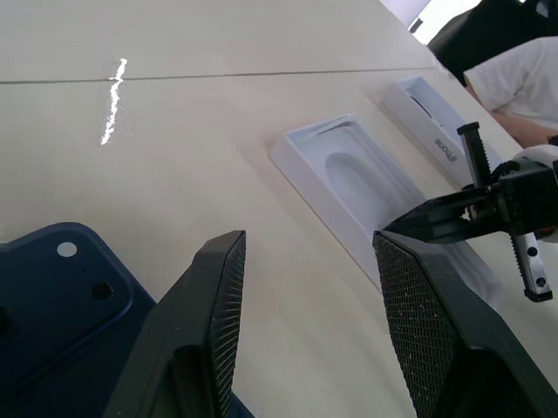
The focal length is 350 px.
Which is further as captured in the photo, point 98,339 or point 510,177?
point 510,177

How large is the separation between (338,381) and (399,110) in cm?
31.8

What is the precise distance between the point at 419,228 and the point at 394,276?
0.160 m

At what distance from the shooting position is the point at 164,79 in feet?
0.736

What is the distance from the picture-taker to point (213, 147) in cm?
21.2

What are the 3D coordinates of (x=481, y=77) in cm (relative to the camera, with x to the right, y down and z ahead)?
(54.7, -36.0, 91.8)

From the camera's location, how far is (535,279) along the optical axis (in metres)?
0.223

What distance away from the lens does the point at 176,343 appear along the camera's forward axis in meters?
0.059

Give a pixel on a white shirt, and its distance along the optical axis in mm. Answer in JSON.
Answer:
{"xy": [514, 73], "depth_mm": 882}

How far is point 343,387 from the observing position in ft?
0.535

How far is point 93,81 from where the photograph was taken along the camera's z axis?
19.3cm

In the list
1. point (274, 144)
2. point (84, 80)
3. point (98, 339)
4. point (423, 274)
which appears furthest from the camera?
point (274, 144)

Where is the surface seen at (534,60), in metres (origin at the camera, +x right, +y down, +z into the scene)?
(0.650, -0.384, 0.866)

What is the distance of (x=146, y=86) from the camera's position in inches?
8.36

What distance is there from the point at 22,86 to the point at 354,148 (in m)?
0.225

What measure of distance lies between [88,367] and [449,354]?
109 mm

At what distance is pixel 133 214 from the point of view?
160 mm

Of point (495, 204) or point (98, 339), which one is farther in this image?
point (495, 204)
